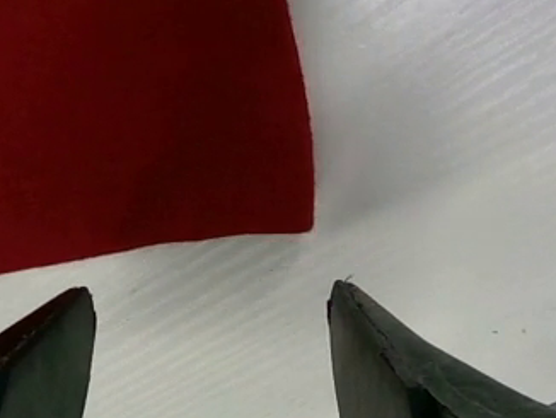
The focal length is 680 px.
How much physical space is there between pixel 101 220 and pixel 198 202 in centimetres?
2.3

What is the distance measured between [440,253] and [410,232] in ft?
0.036

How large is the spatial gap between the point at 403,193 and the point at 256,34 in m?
0.053

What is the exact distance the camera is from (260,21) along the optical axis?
13.6cm

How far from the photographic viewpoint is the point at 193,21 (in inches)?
5.30

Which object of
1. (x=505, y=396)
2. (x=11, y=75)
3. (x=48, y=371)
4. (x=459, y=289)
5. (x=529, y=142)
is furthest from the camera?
(x=459, y=289)

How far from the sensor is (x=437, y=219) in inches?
6.59

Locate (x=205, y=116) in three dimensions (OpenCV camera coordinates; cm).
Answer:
(-1.6, -2.0, 14.6)

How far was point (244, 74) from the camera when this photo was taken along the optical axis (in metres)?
0.142

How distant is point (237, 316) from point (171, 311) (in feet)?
0.058

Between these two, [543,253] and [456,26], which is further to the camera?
[543,253]

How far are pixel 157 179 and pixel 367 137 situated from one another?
4.8 centimetres

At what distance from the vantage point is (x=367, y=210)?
16.4 centimetres

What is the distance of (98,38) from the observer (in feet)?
0.441

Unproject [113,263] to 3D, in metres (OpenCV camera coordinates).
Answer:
(-0.041, 0.014, 0.165)

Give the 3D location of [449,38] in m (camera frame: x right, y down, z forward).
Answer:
(0.036, -0.036, 0.143)

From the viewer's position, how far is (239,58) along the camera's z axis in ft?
0.459

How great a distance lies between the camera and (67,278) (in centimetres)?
16.6

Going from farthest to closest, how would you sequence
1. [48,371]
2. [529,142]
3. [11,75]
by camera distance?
1. [529,142]
2. [11,75]
3. [48,371]

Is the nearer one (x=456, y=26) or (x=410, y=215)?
(x=456, y=26)

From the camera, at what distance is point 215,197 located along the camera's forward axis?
0.157 m

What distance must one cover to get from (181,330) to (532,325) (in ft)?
0.316

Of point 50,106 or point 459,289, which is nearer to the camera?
point 50,106
